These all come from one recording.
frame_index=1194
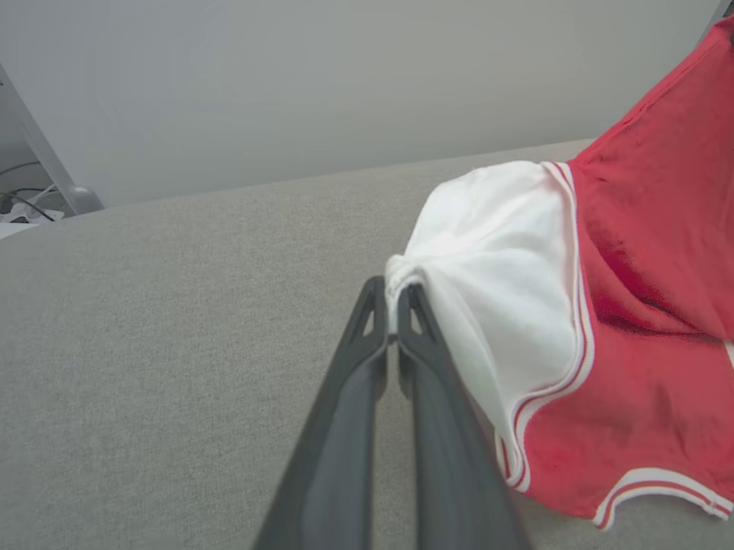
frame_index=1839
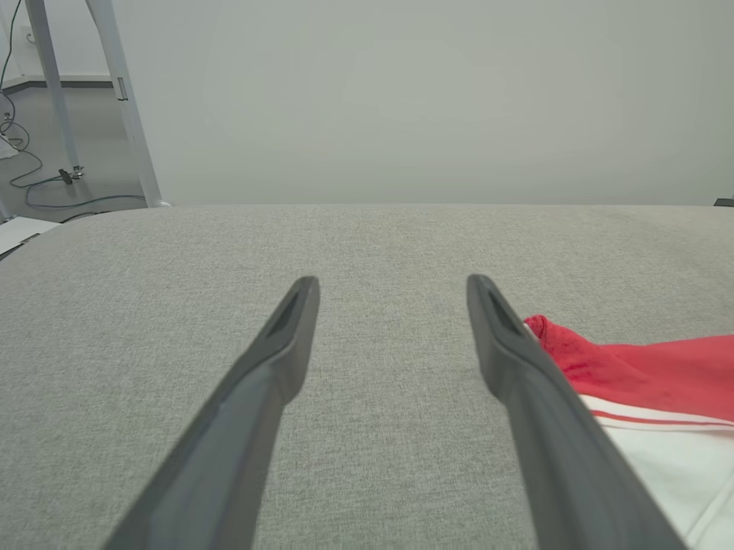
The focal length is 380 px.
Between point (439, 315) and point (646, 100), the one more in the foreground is point (439, 315).
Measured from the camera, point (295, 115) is 61 centimetres away.
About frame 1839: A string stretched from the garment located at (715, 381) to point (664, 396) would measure 6 centimetres.
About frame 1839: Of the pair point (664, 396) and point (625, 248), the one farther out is point (625, 248).
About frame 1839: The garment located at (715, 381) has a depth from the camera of 24 centimetres.
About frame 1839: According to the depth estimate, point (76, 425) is 21 centimetres from the camera.
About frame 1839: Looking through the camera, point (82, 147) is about 162 centimetres away.
